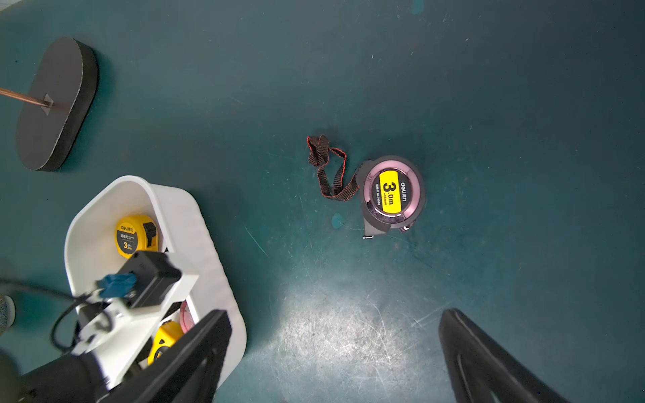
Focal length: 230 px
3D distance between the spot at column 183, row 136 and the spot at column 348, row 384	35cm
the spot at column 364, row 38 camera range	25cm
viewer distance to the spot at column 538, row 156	20cm
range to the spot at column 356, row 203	24cm
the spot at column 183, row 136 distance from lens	32cm
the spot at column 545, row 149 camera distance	20cm
